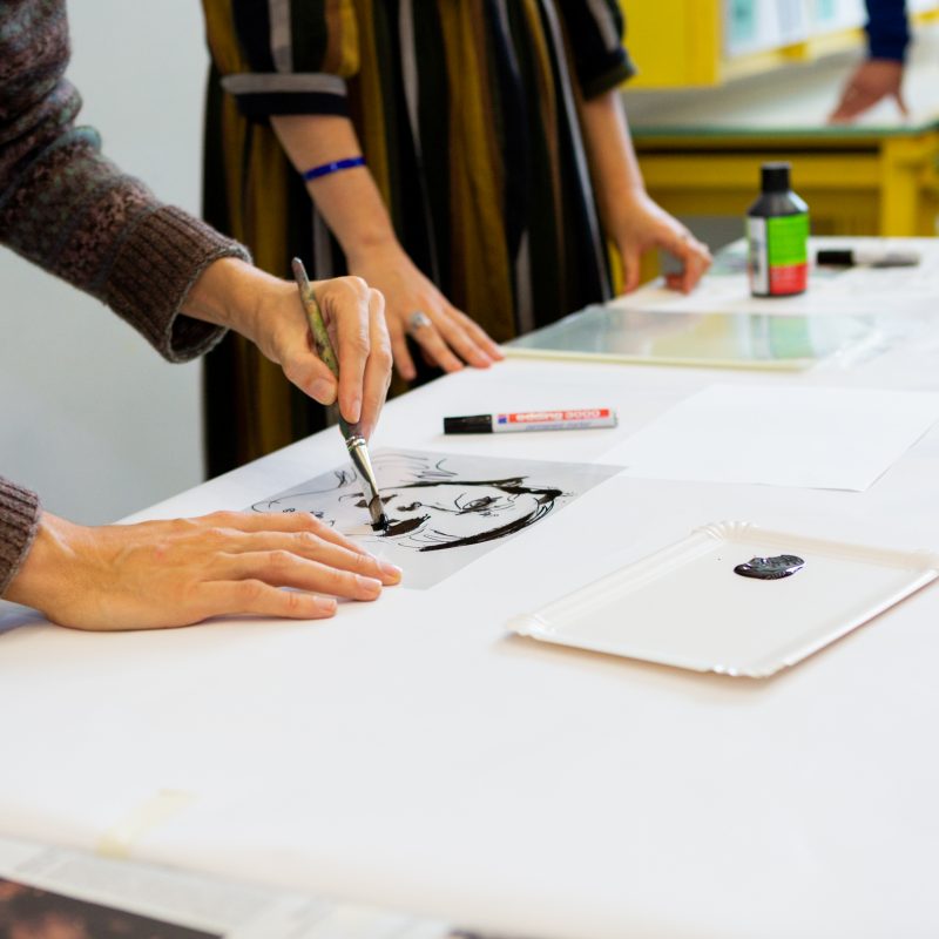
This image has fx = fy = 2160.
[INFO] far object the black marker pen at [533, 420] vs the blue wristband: The blue wristband
